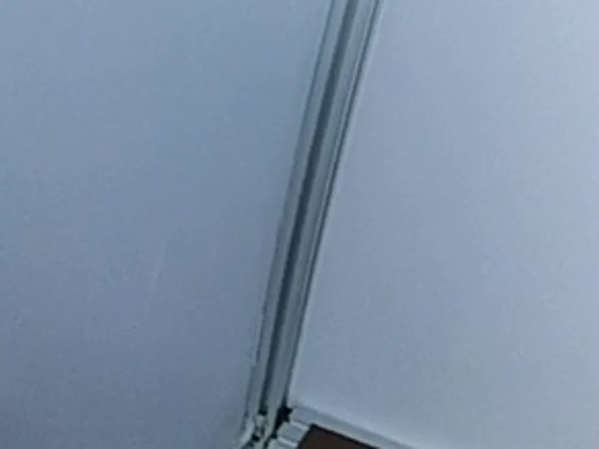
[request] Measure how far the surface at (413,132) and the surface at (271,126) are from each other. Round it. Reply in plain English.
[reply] As the crow flies, the surface at (413,132) to the surface at (271,126) is 13cm.
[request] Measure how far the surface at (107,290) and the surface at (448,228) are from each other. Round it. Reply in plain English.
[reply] As the crow flies, the surface at (107,290) to the surface at (448,228) is 31cm.
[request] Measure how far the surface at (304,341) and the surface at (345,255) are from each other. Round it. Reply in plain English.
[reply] As the crow flies, the surface at (304,341) to the surface at (345,255) is 10cm.
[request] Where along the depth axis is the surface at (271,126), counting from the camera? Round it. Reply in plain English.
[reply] The camera is separated from the surface at (271,126) by 48cm.
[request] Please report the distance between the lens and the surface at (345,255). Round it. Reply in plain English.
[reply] Seen from the camera, the surface at (345,255) lies at a depth of 60cm.
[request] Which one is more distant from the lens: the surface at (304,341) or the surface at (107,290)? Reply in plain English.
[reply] Between the surface at (304,341) and the surface at (107,290), the more distant from the lens is the surface at (304,341).
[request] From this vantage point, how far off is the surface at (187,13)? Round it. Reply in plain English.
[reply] The distance between the lens and the surface at (187,13) is 32cm.
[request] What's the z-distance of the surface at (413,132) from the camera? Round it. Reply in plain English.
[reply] The surface at (413,132) appears at a camera distance of 55cm.
